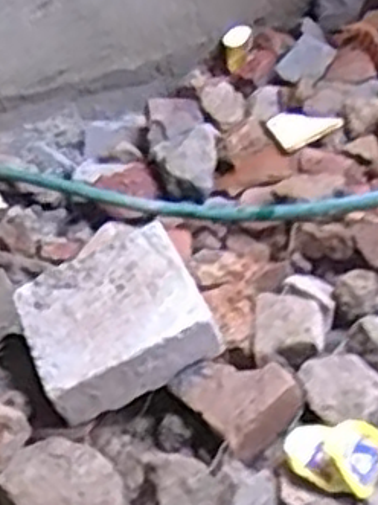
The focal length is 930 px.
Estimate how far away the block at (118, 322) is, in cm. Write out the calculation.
Endpoints: (33, 362), (190, 273)
True size ≈ 19.7 cm
Apparent size = √((190 − 33)² + (362 − 273)²) = 180 px
Distance = focal length × true size ÷ apparent size = 930 × 19.7 ÷ 180 = 101.8 cm
